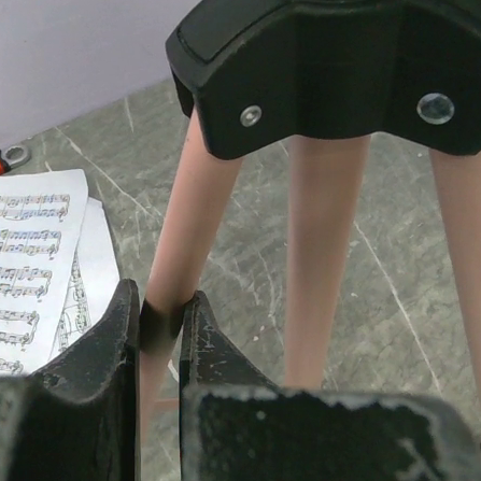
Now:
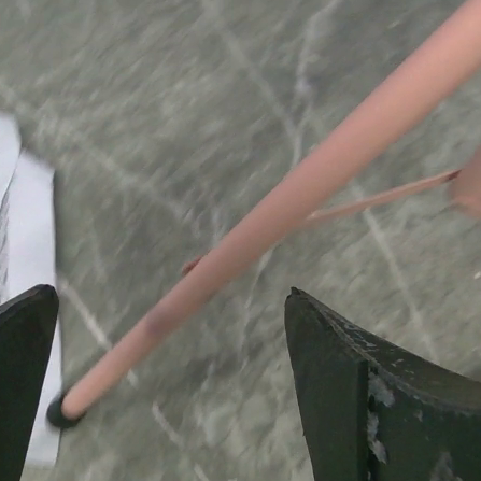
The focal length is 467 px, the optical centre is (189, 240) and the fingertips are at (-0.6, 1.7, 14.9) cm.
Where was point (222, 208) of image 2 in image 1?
[277, 283]
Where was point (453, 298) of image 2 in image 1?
[468, 371]
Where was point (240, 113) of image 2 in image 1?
[295, 212]
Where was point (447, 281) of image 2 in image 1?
[463, 356]
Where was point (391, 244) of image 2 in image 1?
[415, 323]
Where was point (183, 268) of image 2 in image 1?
[246, 326]
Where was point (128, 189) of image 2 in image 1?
[205, 262]
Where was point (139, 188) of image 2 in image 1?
[213, 262]
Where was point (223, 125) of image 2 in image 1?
[281, 220]
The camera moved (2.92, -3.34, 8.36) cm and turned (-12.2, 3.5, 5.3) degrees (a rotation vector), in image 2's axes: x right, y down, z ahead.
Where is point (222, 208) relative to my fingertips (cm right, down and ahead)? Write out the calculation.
In image 1: (277, 283)
Lens distortion: small
Corrected for the turn = (277, 283) rotated by (12.2, -3.5, -5.3) degrees = (247, 176)
Disparity in y = 176 - 208 = -32 px
Pixels from centre = 176 - 240 = -64 px
Depth = (focal length * move down - pixels from centre * move ahead) / disparity = (467 * (-3.34) - (-64) * 8.36) / (-32) = (-1559.78 - (-535.04)) / (-32) = -1024.74 / (-32) = 32.0 cm
Right of the camera = (x - centre x) * depth / focal length = (222 - 189) * 32.0 / 467 = 2.3 cm
Down from the camera = (y - centre y) * depth / focal length = (208 - 240) * 32.0 / 467 = -2.2 cm
From the fingertips = (right, down, depth) - fingertips = (2.3, -2.2, 32.0) - (-0.6, 1.7, 14.9) = (2.9, -3.9, 17.1) cm
Between the fingers? no
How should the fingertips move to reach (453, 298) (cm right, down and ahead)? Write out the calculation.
In image 1: (468, 371)
Lens distortion: small
Corrected for the turn = (468, 371) rotated by (12.2, -3.5, -5.3) degrees = (429, 243)
Disparity in y = 243 - 298 = -55 px
Pixels from centre = 243 - 240 = 3 px
Depth = (focal length * move down - pixels from centre * move ahead) / disparity = (467 * (-3.34) - 3 * 8.36) / (-55) = (-1559.78 - 25.08) / (-55) = -1584.86 / (-55) = 28.8 cm
Right of the camera: about 16.4 cm
Down from the camera: about 3.6 cm
From the fingertips = (right, down, depth) - fingertips = (16.4, 3.6, 28.8) - (-0.6, 1.7, 14.9) = (17.0, 1.9, 13.9) cm
Between the fingers? no
